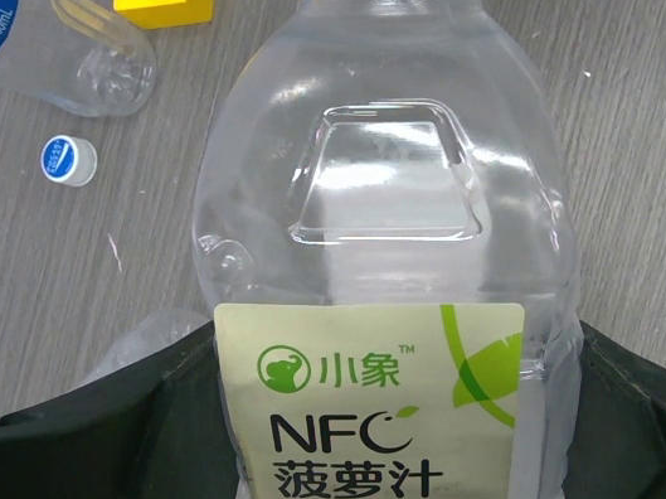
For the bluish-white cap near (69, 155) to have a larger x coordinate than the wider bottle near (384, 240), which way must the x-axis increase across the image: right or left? Left
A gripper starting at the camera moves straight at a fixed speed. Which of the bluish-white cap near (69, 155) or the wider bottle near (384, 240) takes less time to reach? The wider bottle
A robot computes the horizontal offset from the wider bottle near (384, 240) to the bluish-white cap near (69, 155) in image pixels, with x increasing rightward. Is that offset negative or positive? Negative
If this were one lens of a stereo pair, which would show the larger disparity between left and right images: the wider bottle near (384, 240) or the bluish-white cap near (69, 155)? The wider bottle
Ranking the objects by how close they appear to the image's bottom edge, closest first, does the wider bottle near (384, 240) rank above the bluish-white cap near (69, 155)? Yes
